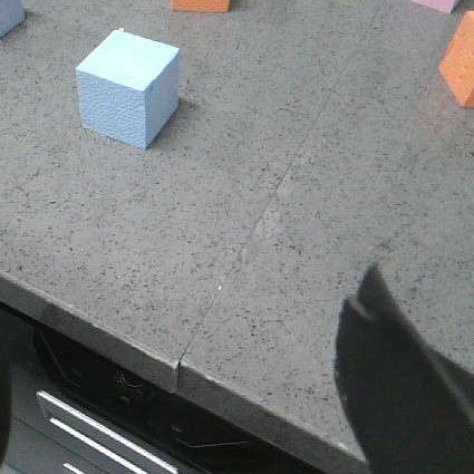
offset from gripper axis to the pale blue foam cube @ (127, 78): Left 2.7 cm, up 1.1 cm
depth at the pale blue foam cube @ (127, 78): 40.4 cm
